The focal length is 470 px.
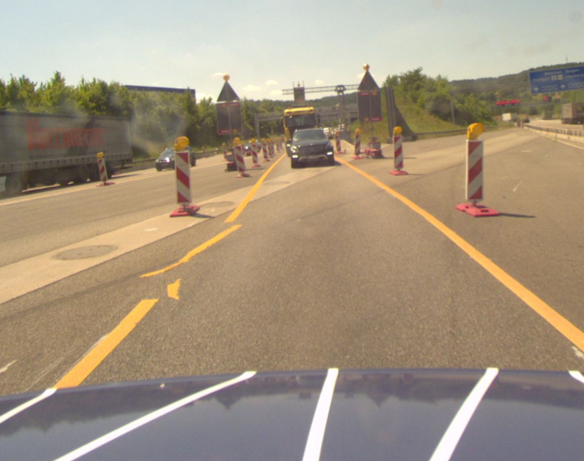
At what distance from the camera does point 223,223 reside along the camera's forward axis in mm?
9241

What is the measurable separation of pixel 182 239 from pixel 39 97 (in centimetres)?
6118

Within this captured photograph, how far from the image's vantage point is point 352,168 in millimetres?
20127

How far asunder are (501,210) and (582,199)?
8.17ft

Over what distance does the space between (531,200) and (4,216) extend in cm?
1409

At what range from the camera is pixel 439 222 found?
8.24 metres

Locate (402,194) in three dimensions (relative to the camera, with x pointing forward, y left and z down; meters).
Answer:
(11.71, -2.83, -0.92)

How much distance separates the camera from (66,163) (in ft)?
88.7

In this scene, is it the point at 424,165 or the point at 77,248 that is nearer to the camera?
the point at 77,248

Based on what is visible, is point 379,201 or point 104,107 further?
point 104,107

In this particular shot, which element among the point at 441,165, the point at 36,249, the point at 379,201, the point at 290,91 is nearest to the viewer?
the point at 36,249

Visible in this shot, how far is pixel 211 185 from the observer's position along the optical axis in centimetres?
1732

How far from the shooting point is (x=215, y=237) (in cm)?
806

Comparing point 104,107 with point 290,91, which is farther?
point 104,107

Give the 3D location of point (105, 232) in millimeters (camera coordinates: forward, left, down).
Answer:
(9472, 3467, -50)

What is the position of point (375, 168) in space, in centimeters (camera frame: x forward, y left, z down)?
(1954, -364, -263)

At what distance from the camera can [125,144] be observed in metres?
33.0

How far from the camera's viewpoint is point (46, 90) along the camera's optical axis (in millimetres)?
67365

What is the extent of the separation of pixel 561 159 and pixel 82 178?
25748mm

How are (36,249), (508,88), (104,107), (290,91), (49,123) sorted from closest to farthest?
(36,249), (49,123), (290,91), (104,107), (508,88)

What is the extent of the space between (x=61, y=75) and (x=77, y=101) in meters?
4.51

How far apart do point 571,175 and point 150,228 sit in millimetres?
12544

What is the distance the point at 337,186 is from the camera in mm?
14311
